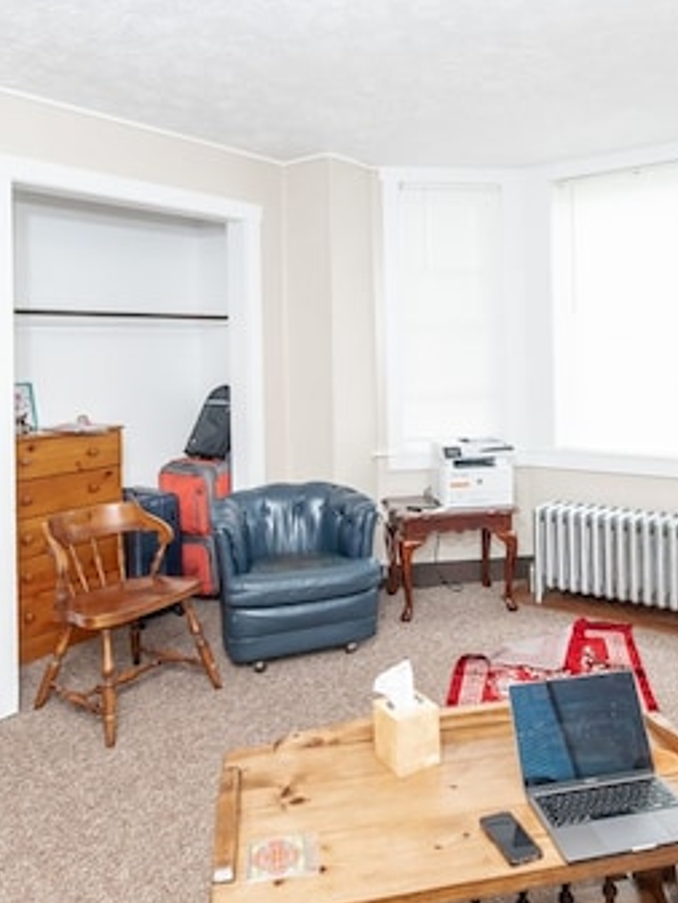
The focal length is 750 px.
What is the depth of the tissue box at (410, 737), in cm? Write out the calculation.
Opposite edges: (412, 700), (412, 775)
Real span ≈ 18.1 cm
Apparent span = 775 - 700 = 75 px
Depth = focal length × real span / apparent span = 750 × 18.1 / 75 = 181.0 cm
